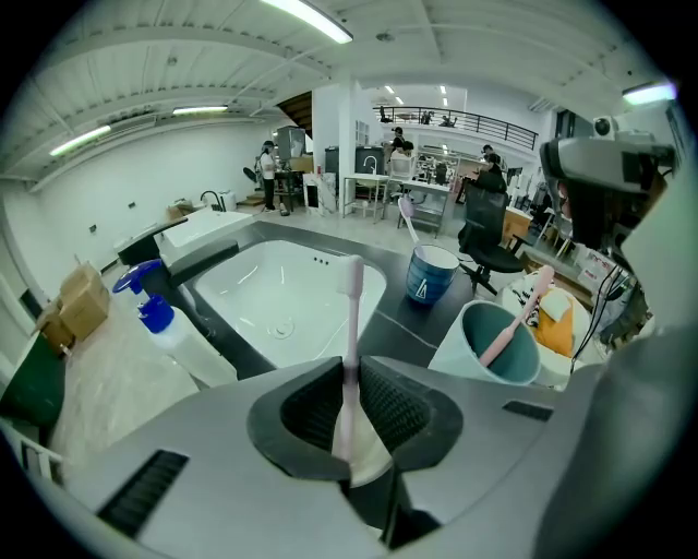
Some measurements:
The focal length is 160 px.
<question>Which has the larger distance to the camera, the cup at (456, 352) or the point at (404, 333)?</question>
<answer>The point at (404, 333) is farther.</answer>
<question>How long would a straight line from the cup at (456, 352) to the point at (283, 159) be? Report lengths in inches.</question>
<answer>178.5 inches</answer>
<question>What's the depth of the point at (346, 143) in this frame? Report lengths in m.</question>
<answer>2.629 meters or so.</answer>
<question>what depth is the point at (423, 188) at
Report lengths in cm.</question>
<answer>About 224.9 centimeters from the camera.</answer>
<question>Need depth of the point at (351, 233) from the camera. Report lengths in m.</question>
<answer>Around 2.598 meters.</answer>
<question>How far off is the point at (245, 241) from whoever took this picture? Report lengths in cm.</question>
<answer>Its depth is about 51.3 centimeters.</answer>
